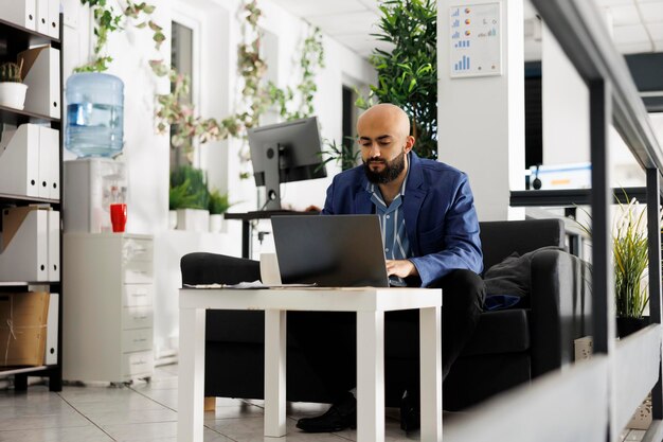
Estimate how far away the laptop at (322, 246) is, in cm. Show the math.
Opposite edges: (275, 250), (384, 250)
Actual size ≈ 27.0 cm
Size in pixels = 384 − 275 = 109 px
Focal length ≈ 930 px
Depth = focal length × actual size / size in pixels = 930 × 27.0 / 109 = 230.4 cm
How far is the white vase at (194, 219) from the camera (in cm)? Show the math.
Opposite edges: (176, 220), (209, 220)
Actual size ≈ 21.3 cm
Size in pixels = 209 − 176 = 33 px
Depth = focal length × actual size / size in pixels = 930 × 21.3 / 33 = 600.3 cm
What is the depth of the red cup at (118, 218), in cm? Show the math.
Opposite edges: (118, 203), (118, 232)
Actual size ≈ 15.4 cm
Size in pixels = 232 − 203 = 29 px
Depth = focal length × actual size / size in pixels = 930 × 15.4 / 29 = 493.9 cm
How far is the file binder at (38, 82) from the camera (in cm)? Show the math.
Opposite edges: (39, 45), (42, 115)
Actual size ≈ 33.7 cm
Size in pixels = √((42 − 39)² + (115 − 45)²) = 70 px
Depth = focal length × actual size / size in pixels = 930 × 33.7 / 70 = 447.7 cm
